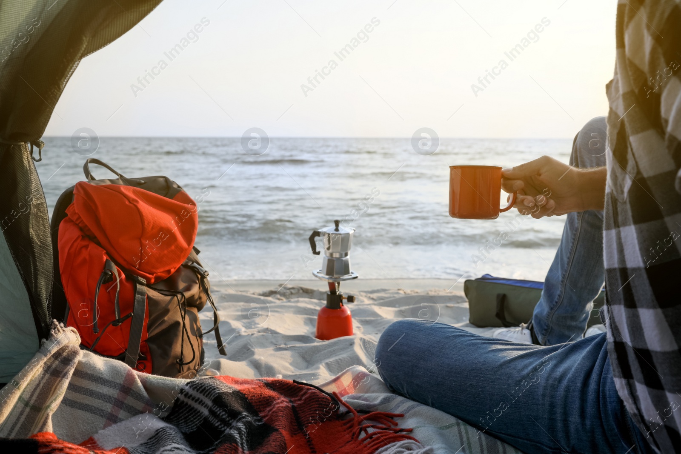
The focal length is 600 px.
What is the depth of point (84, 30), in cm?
101.8
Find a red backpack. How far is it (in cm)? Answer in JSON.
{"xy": [133, 271], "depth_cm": 126.4}
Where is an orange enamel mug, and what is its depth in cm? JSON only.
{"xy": [476, 192], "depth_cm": 105.2}
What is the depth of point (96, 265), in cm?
120.7
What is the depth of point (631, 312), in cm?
76.1
